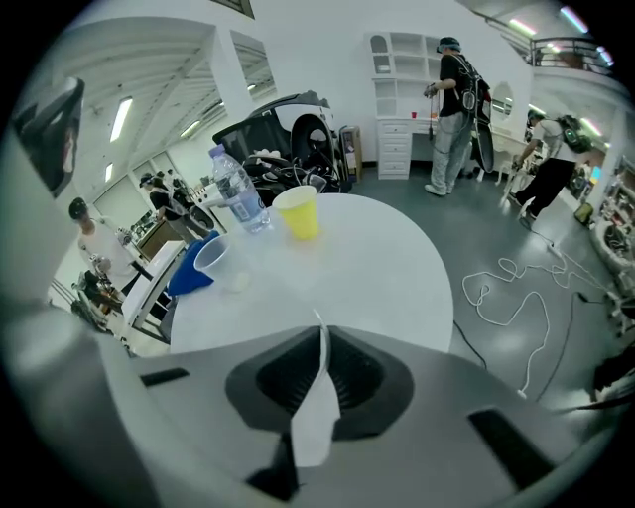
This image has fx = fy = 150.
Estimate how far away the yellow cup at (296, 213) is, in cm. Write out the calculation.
True span ~ 5.6 cm
Edges: (280, 214), (316, 212)
Apparent span = sqrt((316 - 280)**2 + (214 - 212)**2) = 36 px
Depth = focal length * true span / apparent span = 150 * 5.6 / 36 = 23.3 cm
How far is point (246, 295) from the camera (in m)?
0.213
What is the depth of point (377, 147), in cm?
158.8
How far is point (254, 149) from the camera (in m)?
0.766
